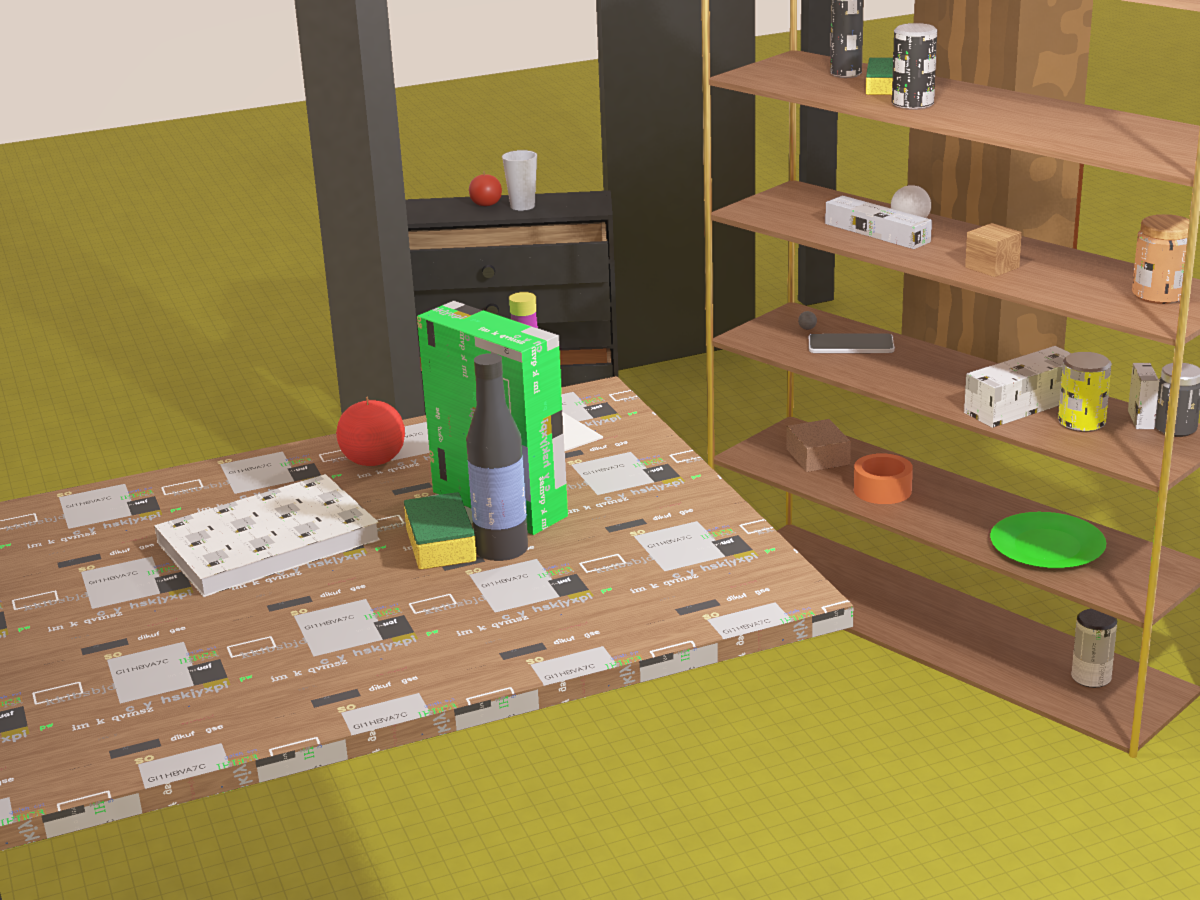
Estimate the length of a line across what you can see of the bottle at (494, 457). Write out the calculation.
Physical size ≈ 5.7 cm
Edges: (468, 459), (521, 455)
Apparent size = √((521 - 468)² + (459 - 455)²) = 53 px
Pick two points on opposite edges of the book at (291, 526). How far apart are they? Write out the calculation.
Physical size ≈ 21.9 cm
Edges: (174, 562), (360, 506)
Apparent size = √((360 - 174)² + (562 - 506)²) = 194 px
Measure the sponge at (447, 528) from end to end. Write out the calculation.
Physical size ≈ 7.0 cm
Edges: (408, 535), (471, 525)
Apparent size = √((471 - 408)² + (535 - 525)²) = 64 px
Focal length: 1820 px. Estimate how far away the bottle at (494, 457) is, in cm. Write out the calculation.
Distance from the camera = focal length × physical size / apparent size = 1820 × 5.7 / 53 = 195.7 cm
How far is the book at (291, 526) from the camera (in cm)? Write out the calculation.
Distance from the camera = focal length × physical size / apparent size = 1820 × 21.9 / 194 = 205.5 cm
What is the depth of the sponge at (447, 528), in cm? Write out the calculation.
Distance from the camera = focal length × physical size / apparent size = 1820 × 7.0 / 64 = 199.1 cm
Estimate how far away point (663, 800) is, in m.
2.87
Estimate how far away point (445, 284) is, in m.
3.75
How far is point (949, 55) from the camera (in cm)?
392.7
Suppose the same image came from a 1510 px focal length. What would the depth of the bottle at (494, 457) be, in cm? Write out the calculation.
Distance from the camera = focal length × physical size / apparent size = 1510 × 5.7 / 53 = 162.4 cm
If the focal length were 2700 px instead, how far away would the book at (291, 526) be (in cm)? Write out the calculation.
Distance from the camera = focal length × physical size / apparent size = 2700 × 21.9 / 194 = 304.8 cm
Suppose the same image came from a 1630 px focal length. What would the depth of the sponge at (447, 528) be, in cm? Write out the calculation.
Distance from the camera = focal length × physical size / apparent size = 1630 × 7.0 / 64 = 178.3 cm
